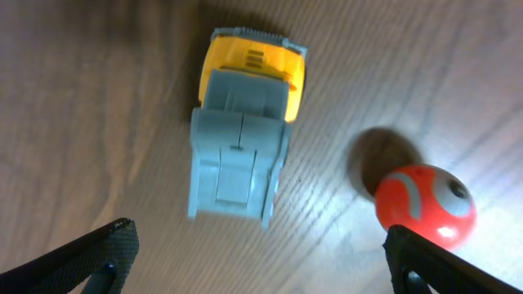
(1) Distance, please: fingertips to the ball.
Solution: 11.7 cm
